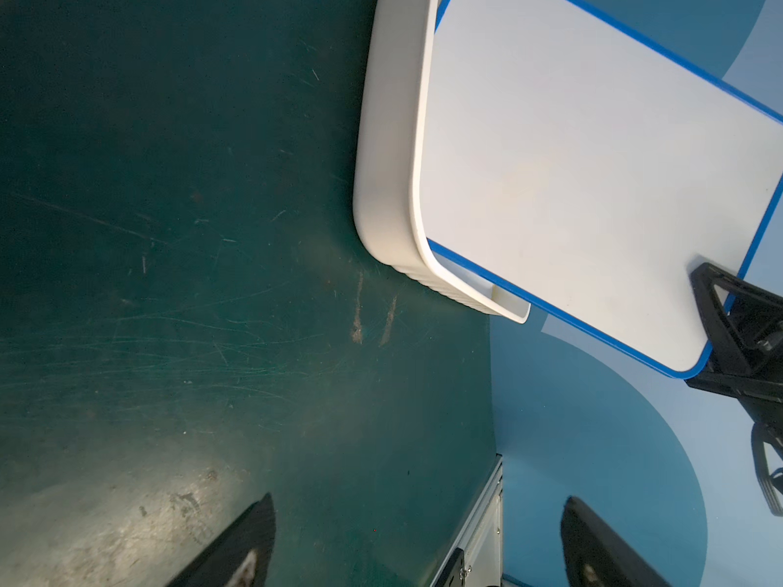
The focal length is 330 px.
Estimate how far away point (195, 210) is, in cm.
16.2
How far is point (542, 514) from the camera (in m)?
0.62
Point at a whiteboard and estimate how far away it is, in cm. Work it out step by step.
Pixel: (605, 171)
Edge pixels: (517, 294), (649, 44)
Size in the image = √((649 - 517)² + (294 - 44)²) = 283 px
True size ≈ 20.4 cm
Distance = focal length · true size / size in the image = 330 · 20.4 / 283 = 23.8 cm
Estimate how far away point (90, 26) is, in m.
0.13
